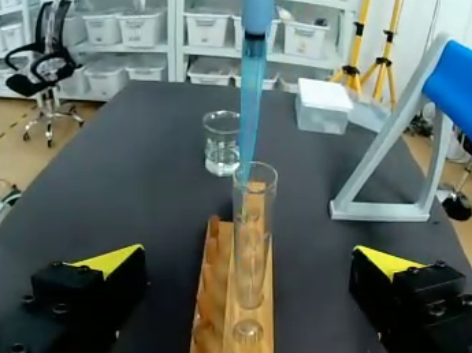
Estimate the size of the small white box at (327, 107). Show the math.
Actual size ≈ 11.3 cm
Edges: (295, 103), (351, 111)
Size in pixels = √((351 − 295)² + (111 − 103)²) = 57 px
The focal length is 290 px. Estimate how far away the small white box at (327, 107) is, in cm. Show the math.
Depth = focal length × actual size / size in pixels = 290 × 11.3 / 57 = 57.5 cm
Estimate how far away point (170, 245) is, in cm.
32.7
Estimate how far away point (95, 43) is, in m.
1.830
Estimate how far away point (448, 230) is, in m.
0.365
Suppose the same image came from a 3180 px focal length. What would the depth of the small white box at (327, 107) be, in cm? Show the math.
Depth = focal length × actual size / size in pixels = 3180 × 11.3 / 57 = 630.4 cm
